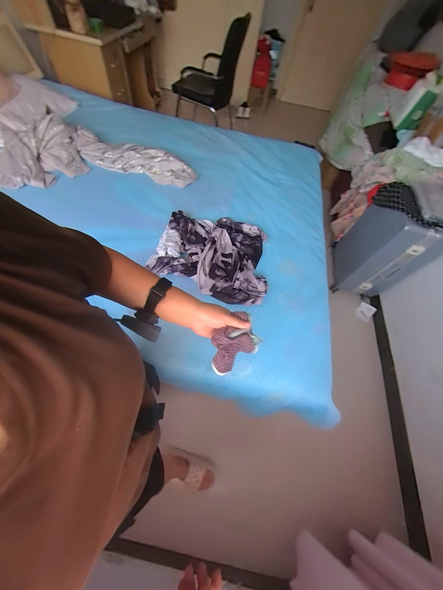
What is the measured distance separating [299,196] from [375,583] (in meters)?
1.711

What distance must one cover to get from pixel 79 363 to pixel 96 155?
145.8 centimetres

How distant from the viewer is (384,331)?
1.495 m

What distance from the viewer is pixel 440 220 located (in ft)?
3.348

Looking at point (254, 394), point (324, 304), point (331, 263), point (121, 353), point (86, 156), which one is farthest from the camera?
point (331, 263)

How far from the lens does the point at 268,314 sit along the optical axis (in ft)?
2.796

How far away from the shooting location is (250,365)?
0.759m

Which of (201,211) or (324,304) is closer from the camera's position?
(324,304)

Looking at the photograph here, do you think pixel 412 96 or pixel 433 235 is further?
pixel 412 96

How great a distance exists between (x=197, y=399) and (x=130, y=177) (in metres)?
1.357

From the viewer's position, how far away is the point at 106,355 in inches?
8.71

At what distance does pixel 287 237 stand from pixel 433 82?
1.301 m

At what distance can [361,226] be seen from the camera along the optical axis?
1.459m

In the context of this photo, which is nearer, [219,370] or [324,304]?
[219,370]

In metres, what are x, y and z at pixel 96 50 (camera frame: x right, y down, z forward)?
(-1.051, -2.053, 1.788)

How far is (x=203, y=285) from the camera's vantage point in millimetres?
865

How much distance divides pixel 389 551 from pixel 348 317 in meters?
1.185

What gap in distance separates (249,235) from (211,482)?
115.7 cm

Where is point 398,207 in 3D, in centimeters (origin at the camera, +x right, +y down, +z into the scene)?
(95.9, -47.2, 115.3)

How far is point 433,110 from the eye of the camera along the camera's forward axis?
1.271 m

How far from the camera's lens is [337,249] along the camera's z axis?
178.1 cm

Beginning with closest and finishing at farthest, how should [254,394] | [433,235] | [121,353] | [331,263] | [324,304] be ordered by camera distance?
[121,353], [254,394], [324,304], [433,235], [331,263]

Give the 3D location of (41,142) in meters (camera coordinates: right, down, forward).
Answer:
(-0.935, -0.796, 1.109)
